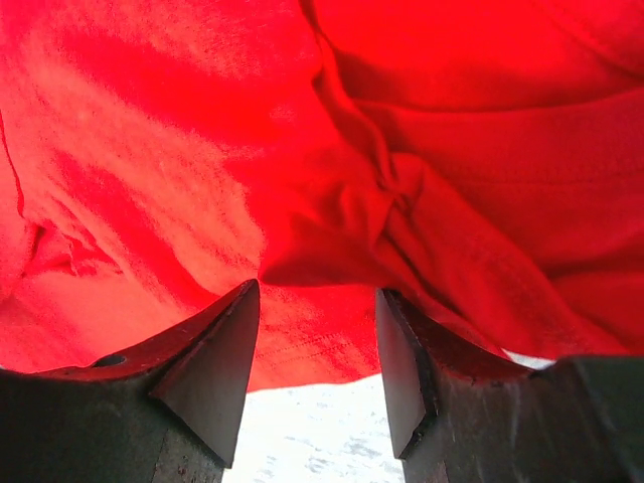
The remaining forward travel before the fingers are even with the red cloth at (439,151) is 1.5 cm.
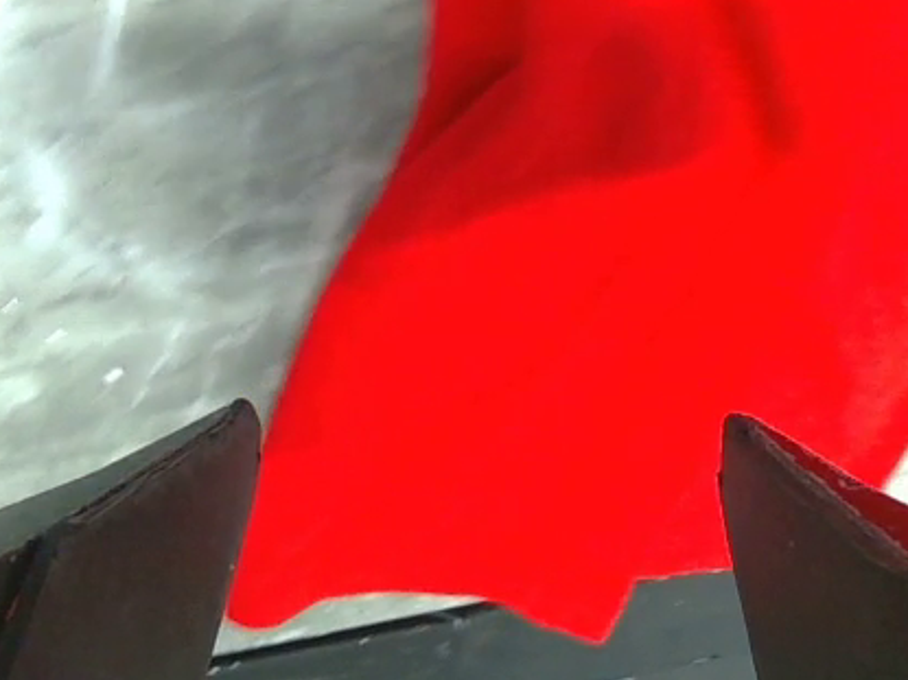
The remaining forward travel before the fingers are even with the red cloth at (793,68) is 9.0 cm.
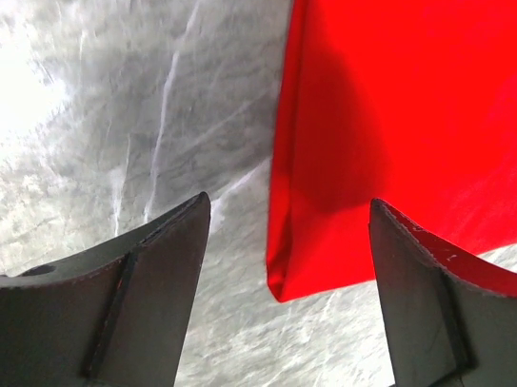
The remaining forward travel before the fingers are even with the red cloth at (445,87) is 6.3 cm.
